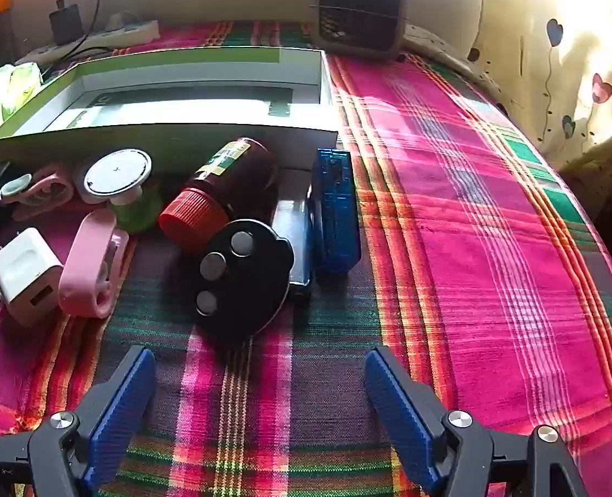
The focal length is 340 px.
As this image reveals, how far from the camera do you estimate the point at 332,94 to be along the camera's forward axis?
0.194 metres

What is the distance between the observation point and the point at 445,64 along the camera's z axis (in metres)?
0.422

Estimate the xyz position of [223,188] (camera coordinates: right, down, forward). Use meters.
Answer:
(-0.034, -0.026, 0.137)

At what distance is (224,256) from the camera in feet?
0.397

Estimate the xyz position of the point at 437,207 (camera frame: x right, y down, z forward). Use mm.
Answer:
(79, -24, 188)

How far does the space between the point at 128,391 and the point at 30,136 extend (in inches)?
7.06

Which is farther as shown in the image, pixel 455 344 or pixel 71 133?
pixel 71 133

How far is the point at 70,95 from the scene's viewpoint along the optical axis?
0.791ft

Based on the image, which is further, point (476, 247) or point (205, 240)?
point (476, 247)

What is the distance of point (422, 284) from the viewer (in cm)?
15.1

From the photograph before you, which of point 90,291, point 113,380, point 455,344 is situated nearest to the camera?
point 113,380

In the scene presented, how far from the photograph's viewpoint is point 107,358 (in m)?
0.109

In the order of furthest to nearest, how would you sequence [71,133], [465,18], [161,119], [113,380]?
[465,18], [161,119], [71,133], [113,380]

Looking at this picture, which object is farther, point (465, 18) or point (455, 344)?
point (465, 18)

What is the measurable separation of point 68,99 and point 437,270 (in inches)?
13.24

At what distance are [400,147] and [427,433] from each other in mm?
199

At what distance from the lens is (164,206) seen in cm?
16.6

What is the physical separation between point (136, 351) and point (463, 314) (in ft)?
0.448

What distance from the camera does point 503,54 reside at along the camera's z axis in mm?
445

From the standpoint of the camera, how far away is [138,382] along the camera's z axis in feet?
0.294

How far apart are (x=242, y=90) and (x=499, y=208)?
0.723 feet

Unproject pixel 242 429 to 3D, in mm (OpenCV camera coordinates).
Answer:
(-20, 62, 101)

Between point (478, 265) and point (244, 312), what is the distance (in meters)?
0.125
